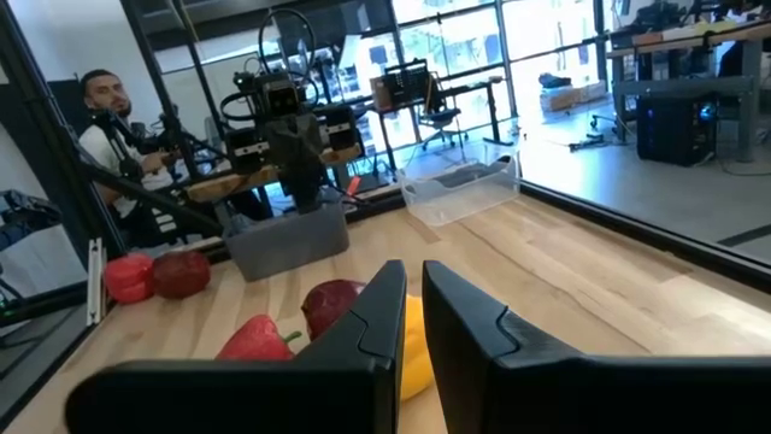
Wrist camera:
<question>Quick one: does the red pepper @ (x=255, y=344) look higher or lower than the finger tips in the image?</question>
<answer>Lower</answer>
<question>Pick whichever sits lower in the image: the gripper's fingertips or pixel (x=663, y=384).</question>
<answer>Pixel (x=663, y=384)</answer>
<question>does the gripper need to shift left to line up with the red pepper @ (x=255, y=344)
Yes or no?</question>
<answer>Yes</answer>
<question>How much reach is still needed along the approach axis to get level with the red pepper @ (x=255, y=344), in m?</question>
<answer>0.189</answer>
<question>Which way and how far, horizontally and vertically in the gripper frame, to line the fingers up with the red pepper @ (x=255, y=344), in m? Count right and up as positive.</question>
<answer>-0.123, -0.170</answer>
